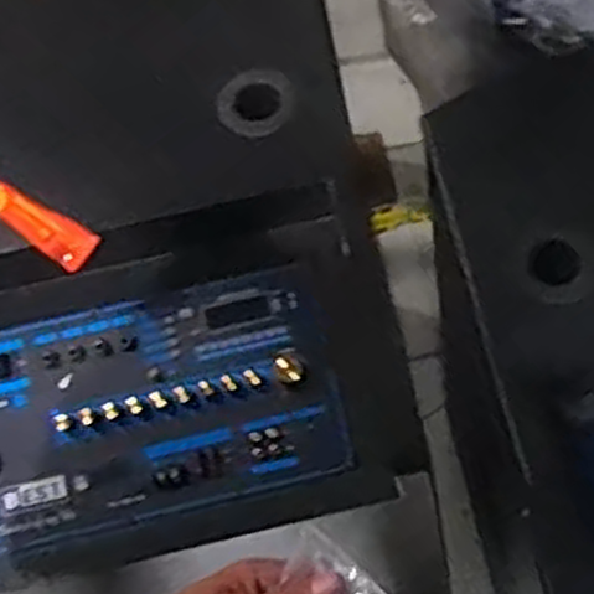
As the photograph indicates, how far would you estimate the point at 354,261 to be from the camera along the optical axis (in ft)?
2.710

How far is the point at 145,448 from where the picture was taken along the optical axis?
822mm

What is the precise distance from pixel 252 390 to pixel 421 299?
2.506ft

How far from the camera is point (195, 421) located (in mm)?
824

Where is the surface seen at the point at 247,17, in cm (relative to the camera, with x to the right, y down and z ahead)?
(-4.4, -25.4, 91.3)

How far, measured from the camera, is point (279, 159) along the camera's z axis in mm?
942

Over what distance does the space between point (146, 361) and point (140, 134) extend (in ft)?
0.696

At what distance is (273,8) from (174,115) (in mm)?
134

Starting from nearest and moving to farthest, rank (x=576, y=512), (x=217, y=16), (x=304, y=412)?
(x=576, y=512)
(x=304, y=412)
(x=217, y=16)

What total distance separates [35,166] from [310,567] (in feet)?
1.621

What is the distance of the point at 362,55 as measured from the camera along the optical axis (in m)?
1.701

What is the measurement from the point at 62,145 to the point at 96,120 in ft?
0.120

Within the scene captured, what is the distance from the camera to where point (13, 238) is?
0.822 meters

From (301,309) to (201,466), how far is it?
15.2 centimetres

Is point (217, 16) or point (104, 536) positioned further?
point (217, 16)

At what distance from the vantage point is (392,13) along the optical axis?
4.072 feet

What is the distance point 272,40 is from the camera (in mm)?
918

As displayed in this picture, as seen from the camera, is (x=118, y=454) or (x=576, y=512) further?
(x=118, y=454)

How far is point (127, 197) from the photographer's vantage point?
0.910 metres

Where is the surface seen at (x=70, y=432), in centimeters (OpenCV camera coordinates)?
(-18.3, 11.0, 83.3)

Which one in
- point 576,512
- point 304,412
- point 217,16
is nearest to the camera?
point 576,512

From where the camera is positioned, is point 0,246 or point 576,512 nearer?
point 576,512

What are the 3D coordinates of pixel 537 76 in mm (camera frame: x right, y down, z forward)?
(212, -195, 857)
